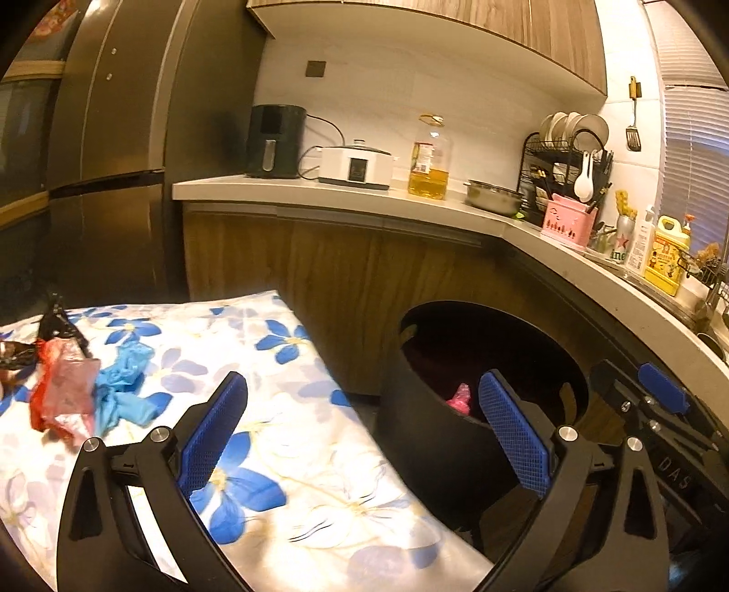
Which is farther away in this picture, the point at (222, 296) or the point at (505, 124)? Tell me briefly.
Answer: The point at (505, 124), I'd say.
Is the distance from the camera to the point at (523, 414) smaller than the distance from the camera to the point at (493, 84)?
Answer: Yes
Give the depth of the point at (133, 263) relative to the camera. Use inches. Tell me briefly.
Answer: Approximately 25.3 in.
Using depth, how far is the point at (493, 84) from the point at (581, 284) in inches? Tell me briefly.
Answer: My estimate is 47.2 in.
Which of the point at (314, 170) and the point at (581, 284) is the camera farther from? Tell me briefly.
Answer: The point at (314, 170) is further.
what is distance between the point at (314, 170) and the point at (222, 296)
Use inches. Tell me briefly.
Answer: roughly 25.9 in
